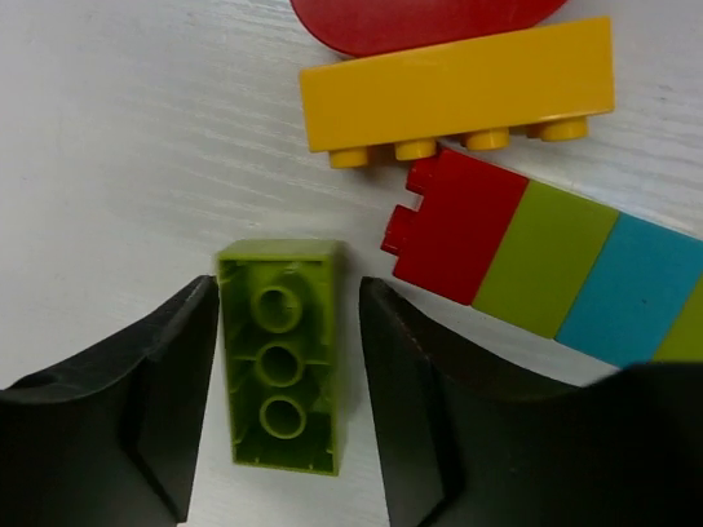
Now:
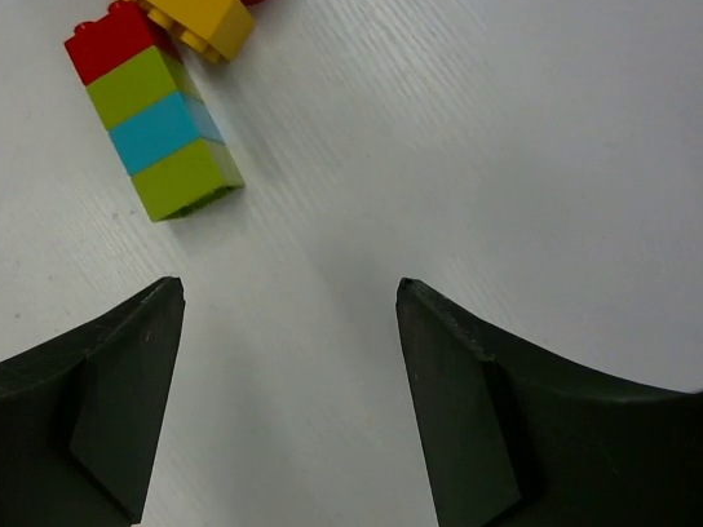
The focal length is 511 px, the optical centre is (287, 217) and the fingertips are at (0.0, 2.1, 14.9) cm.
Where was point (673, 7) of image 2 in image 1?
out of view
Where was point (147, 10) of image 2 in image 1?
[461, 145]
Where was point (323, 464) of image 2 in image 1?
out of view
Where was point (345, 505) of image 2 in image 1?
out of view
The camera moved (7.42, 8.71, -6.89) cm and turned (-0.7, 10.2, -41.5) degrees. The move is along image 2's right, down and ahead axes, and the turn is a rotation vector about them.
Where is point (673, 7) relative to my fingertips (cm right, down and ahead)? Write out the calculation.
In image 1: out of view, so can't triangulate
Estimated depth: about 18.4 cm
Right of the camera: about 14.1 cm
Down from the camera: about -7.7 cm
Offset = (right, down, depth) - fingertips = (14.1, -7.7, 18.4) - (0.0, 2.1, 14.9) = (14.1, -9.8, 3.5) cm
Would the fingertips close on that exact spot? no
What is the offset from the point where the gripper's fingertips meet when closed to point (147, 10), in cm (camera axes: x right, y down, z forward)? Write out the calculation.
In image 1: (461, 145)
Lens distortion: small
With the camera's turn undone = (461, 145) rotated by (0.7, -10.2, 41.5) degrees = (377, 239)
Parallax in x = 377 - 147 = 230 px
Pixels from centre = 377 - 287 = 90 px
Depth = (focal length * move right - pixels from centre * move ahead) / parallax = (511 * 7.42 - 90 * (-6.89)) / 230 = (3791.62 - (-620.1)) / 230 = 4411.72 / 230 = 19.2 cm
Right of the camera = (x - centre x) * depth / focal length = (147 - 287) * 19.2 / 511 = -5.3 cm
Down from the camera = (y - centre y) * depth / focal length = (10 - 217) * 19.2 / 511 = -7.8 cm
Offset = (right, down, depth) - fingertips = (-5.3, -7.8, 19.2) - (0.0, 2.1, 14.9) = (-5.3, -9.9, 4.3) cm
Would the fingertips close on that exact spot? no
